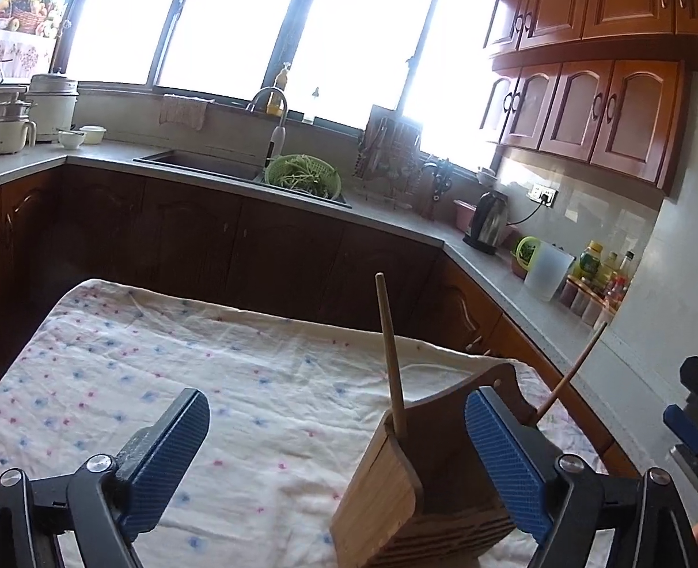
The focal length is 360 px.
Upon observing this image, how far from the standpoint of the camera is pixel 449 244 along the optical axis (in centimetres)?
123.0

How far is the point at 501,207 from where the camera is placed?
4.227ft

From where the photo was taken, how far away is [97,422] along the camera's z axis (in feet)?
0.822

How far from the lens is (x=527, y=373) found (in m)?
0.582

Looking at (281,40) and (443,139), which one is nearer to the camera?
(281,40)

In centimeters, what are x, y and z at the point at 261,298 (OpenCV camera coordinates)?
(-31.3, 5.1, 125.4)

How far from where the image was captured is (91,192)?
97.6cm

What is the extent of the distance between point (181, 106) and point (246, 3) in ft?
2.281

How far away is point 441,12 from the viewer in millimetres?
1512

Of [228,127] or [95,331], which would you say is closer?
[95,331]

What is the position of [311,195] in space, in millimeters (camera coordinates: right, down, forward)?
(-133, -321, 1255)

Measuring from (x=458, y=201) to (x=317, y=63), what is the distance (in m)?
0.999

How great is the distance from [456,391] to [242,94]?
182.6 centimetres

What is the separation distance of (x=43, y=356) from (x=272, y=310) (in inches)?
39.48

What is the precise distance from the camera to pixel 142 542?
0.575ft

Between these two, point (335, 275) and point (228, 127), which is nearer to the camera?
point (335, 275)

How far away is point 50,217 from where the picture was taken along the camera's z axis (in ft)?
2.969
